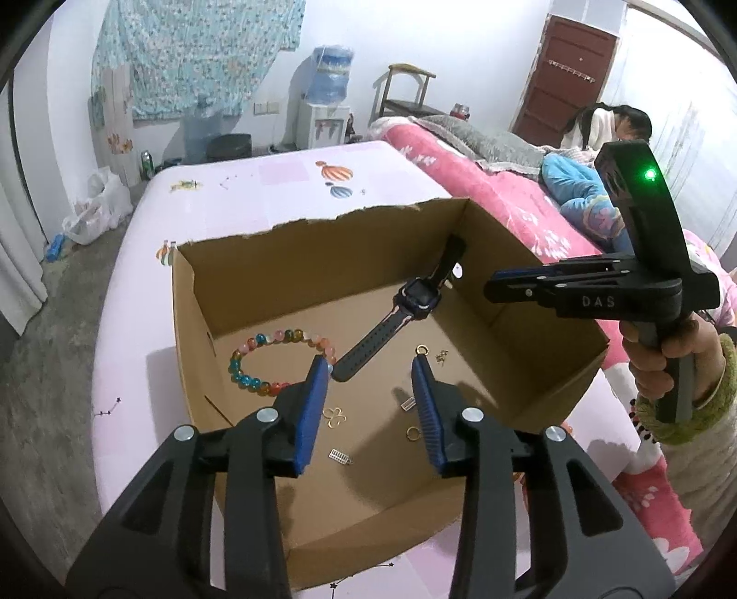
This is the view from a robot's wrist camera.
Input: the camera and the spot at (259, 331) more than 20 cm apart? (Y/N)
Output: Y
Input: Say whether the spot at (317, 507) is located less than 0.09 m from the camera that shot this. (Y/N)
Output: N
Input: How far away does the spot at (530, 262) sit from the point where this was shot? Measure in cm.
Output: It's roughly 24.8 cm from the lens.
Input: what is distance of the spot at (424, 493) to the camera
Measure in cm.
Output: Roughly 17.0 cm from the viewpoint.
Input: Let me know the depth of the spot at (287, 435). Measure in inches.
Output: The spot at (287, 435) sits about 2.8 in away.
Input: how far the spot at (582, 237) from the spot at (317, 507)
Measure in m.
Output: I'd say 0.710 m.
